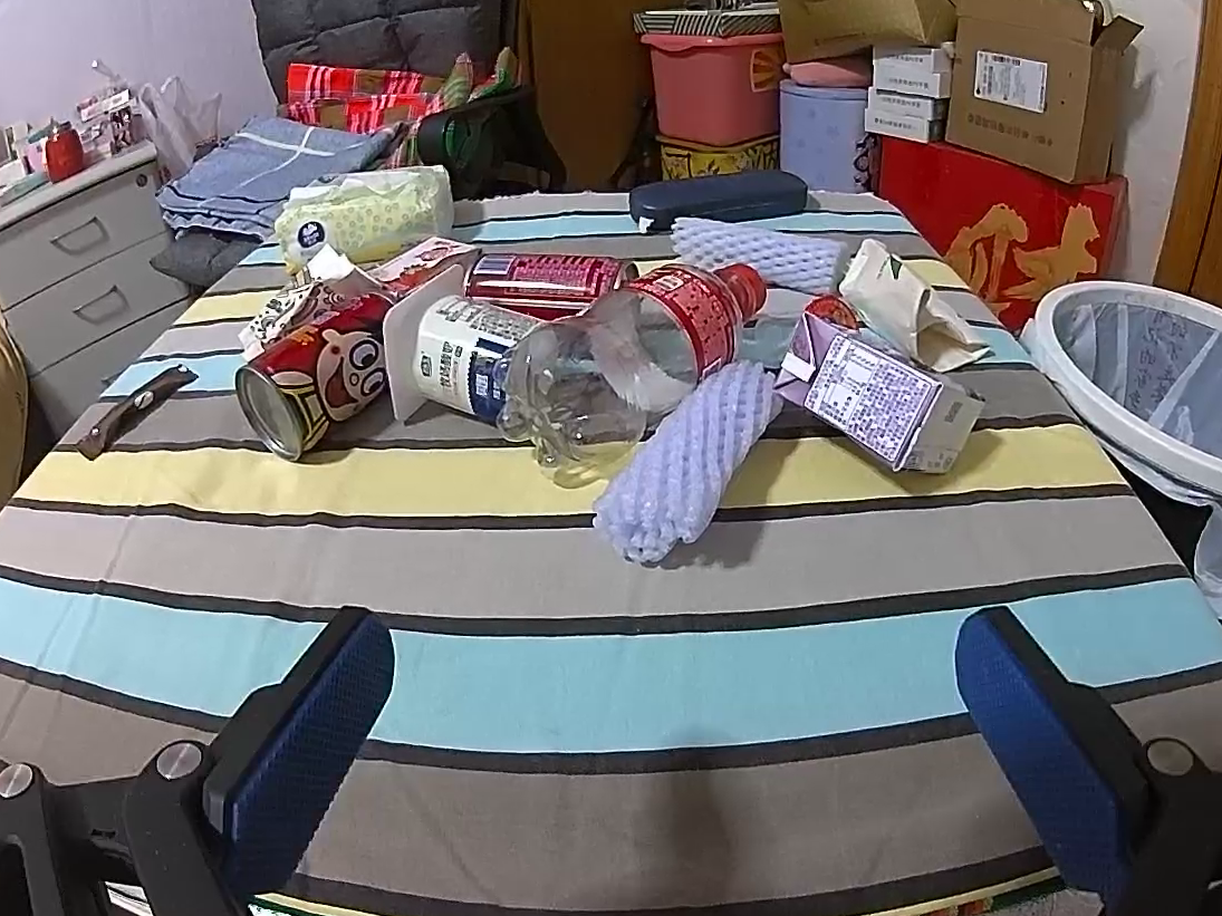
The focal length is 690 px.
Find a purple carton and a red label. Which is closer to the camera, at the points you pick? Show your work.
Purple carton: pixel (906, 414), depth ≈ 23.7 cm
Red label: pixel (701, 304), depth ≈ 28.9 cm
Compare the depths: 23.7 < 28.9
Closer: purple carton
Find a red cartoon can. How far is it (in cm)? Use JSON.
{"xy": [324, 369], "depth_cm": 27.5}
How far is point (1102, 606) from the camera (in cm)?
20.5
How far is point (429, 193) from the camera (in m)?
0.48
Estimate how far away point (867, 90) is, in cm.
98.2
